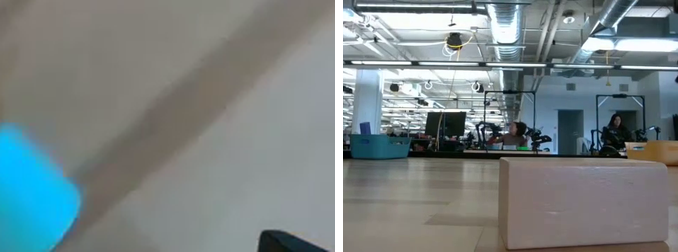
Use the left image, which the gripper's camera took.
In camera coordinates, the light cyan cube at (4, 205) has a depth of 5 inches.
In camera coordinates, the spot at (116, 24) has a depth of 6 inches.
In camera coordinates, the spot at (238, 170) has a depth of 7 inches.
In camera coordinates, the spot at (88, 225) has a depth of 6 inches.
In camera coordinates, the spot at (247, 247) has a depth of 7 inches.
In camera coordinates, the spot at (267, 38) has a depth of 7 inches.
From where the picture was taken, the spot at (233, 0) is about 6 inches away.
The range from the camera to the spot at (119, 87) is 6 inches.
